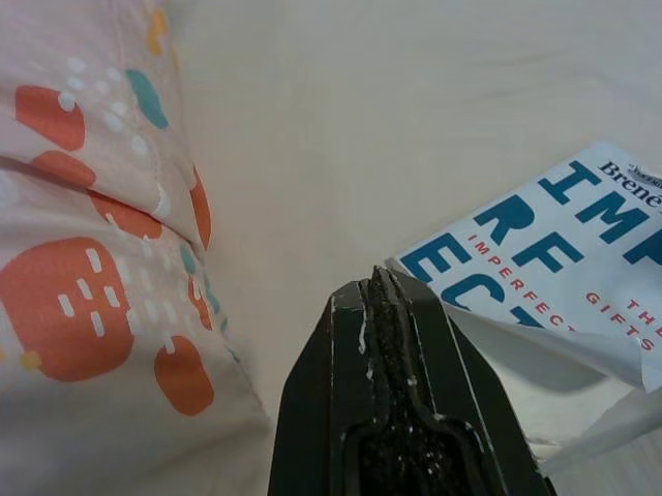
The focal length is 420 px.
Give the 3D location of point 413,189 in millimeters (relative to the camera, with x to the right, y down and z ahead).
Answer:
(54, -42, 284)

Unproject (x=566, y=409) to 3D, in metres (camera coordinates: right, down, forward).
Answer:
(0.129, 0.088, 0.230)

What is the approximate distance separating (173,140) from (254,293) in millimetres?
99

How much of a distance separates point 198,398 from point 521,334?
159 millimetres

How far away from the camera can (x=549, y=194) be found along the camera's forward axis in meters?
0.281

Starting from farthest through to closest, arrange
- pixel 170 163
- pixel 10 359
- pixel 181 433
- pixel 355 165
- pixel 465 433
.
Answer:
pixel 355 165 → pixel 170 163 → pixel 181 433 → pixel 10 359 → pixel 465 433

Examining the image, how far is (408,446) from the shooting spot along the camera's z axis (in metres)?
0.060

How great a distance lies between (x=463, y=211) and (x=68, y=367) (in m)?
0.235

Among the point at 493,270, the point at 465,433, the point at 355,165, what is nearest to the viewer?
the point at 465,433

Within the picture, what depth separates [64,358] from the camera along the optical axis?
0.126 meters

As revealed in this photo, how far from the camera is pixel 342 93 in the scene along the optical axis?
12.34 inches

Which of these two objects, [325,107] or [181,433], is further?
[325,107]

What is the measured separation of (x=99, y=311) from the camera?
0.446 feet

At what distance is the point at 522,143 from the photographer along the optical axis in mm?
303

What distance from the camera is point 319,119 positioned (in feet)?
0.995

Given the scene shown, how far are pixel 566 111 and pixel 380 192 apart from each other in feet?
0.544

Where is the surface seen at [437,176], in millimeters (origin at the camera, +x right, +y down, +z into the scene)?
(71, -52, 289)

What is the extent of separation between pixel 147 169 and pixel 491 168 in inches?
8.88

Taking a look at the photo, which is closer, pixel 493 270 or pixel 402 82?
pixel 493 270

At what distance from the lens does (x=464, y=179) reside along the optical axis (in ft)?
0.946

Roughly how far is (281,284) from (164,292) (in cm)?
10.2

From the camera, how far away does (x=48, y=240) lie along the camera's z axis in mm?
131

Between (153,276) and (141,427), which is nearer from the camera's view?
(141,427)
